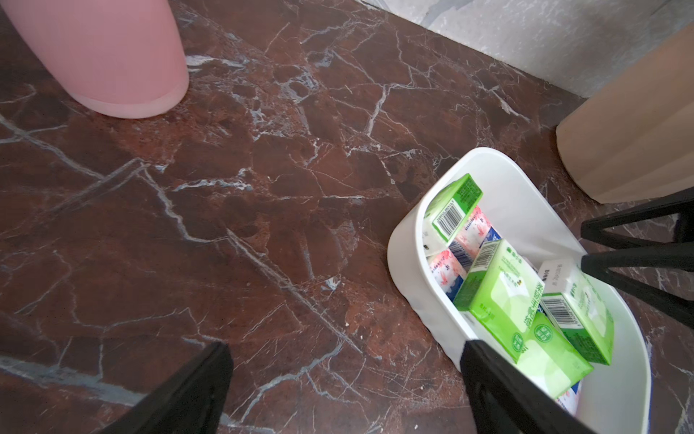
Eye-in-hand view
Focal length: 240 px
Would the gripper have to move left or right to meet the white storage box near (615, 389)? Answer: right
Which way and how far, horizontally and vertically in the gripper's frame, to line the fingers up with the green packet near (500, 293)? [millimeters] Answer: 118 millimeters to the right; 46 millimeters down
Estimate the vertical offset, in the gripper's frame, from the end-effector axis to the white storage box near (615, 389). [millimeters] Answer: 140 millimeters down
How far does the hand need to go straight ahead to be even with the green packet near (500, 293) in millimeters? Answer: 79 millimeters
